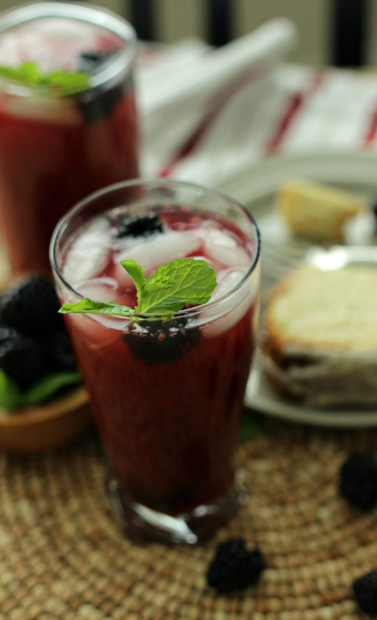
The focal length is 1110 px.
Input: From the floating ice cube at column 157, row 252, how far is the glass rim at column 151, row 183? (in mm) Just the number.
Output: 44
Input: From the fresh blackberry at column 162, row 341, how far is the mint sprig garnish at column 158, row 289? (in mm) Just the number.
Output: 20
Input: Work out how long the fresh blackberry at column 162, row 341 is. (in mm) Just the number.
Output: 28
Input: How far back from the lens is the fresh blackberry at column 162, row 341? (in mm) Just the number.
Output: 421
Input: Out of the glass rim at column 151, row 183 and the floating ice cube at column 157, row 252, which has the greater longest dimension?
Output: glass rim
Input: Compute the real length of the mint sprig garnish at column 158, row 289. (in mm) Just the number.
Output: 60
